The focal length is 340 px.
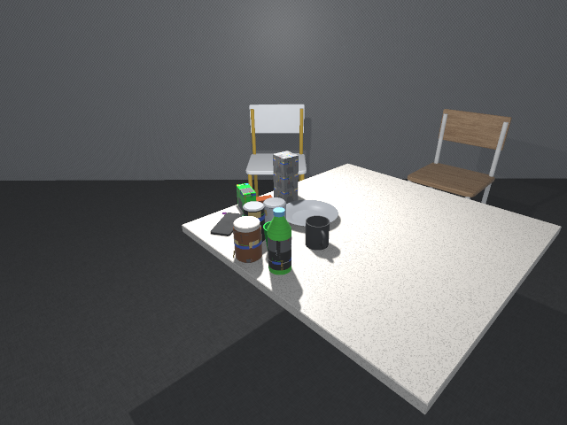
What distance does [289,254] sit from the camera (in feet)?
3.04

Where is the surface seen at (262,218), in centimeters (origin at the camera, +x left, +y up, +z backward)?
(6.4, -1.8, -105.4)

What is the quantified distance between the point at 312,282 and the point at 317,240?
0.528 ft

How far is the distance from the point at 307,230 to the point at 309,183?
0.52 metres

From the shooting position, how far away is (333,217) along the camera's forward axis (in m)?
1.20

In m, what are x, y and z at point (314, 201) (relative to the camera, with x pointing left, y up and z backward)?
(-0.116, 0.042, -1.307)

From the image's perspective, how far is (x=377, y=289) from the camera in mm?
883

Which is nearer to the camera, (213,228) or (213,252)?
(213,252)

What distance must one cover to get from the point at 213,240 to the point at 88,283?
140.6 centimetres

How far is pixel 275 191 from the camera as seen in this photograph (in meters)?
1.33

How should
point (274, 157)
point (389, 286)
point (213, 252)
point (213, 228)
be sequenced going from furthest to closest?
point (274, 157)
point (213, 228)
point (213, 252)
point (389, 286)

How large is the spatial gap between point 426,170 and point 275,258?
188.0cm

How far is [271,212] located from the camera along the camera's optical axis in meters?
1.08

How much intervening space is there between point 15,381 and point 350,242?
156.7 cm

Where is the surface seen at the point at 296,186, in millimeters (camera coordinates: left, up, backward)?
(-49, 99, -1311)

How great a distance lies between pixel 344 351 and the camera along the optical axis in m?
0.74

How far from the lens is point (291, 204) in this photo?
50.83 inches

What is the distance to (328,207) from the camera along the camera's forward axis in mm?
1268

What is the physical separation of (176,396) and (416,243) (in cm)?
113.6

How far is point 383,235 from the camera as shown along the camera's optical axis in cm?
111.9

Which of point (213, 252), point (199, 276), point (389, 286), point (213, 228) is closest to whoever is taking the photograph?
point (389, 286)

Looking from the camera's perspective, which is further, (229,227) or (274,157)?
(274,157)
